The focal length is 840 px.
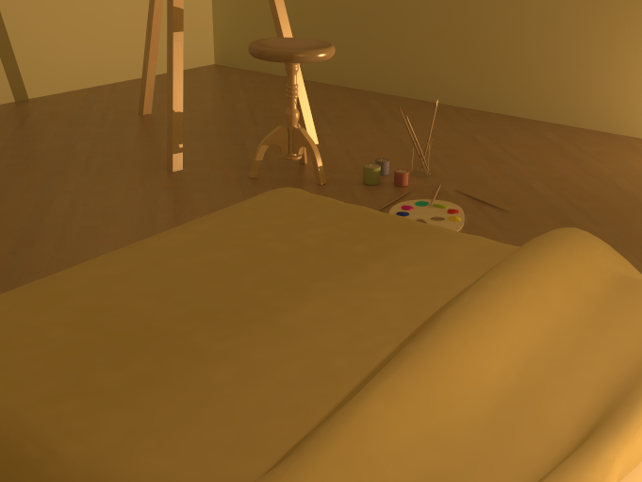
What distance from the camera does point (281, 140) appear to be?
11.7 ft

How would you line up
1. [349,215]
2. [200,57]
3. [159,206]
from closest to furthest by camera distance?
[349,215], [159,206], [200,57]

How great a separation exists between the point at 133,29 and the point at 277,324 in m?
4.32

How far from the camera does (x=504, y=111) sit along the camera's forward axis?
4764 mm

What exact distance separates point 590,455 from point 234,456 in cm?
45

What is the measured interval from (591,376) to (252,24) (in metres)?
4.78

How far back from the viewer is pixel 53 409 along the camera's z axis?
119 centimetres

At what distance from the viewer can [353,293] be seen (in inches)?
61.3

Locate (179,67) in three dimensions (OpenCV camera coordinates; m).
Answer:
(-0.59, -0.73, 3.62)

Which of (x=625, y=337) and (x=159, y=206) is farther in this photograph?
(x=159, y=206)

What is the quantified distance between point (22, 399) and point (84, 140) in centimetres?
305

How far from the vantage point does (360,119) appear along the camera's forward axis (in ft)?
15.1

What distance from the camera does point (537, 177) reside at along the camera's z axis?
12.0 feet

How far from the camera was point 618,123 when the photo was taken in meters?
4.39

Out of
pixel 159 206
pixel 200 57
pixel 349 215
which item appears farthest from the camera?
pixel 200 57

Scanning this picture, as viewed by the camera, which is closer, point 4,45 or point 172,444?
point 172,444

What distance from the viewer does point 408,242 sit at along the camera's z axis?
1790 mm

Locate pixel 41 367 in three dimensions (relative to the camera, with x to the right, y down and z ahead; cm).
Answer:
(-43, 19, 130)

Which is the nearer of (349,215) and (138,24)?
(349,215)

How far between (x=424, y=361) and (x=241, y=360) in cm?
30

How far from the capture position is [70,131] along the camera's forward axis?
4.24m

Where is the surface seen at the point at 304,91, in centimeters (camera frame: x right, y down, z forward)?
(-8, -71, 402)

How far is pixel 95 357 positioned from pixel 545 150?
3172 millimetres
